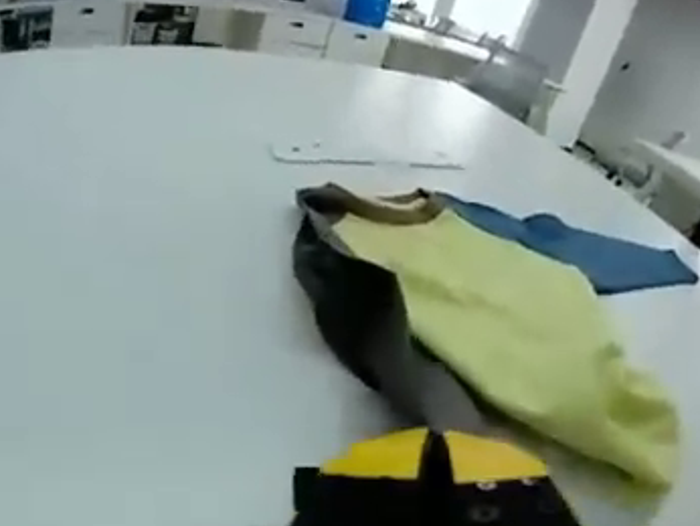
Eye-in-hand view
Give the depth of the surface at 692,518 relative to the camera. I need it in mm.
roughly 184 millimetres
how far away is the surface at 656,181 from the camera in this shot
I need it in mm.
roughly 2052 millimetres
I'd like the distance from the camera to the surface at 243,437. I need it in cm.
roughly 21.1 centimetres
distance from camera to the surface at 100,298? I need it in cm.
roughly 26.0 centimetres
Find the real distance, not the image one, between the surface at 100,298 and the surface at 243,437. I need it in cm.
roughly 14.3 centimetres
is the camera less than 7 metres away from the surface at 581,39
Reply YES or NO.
YES
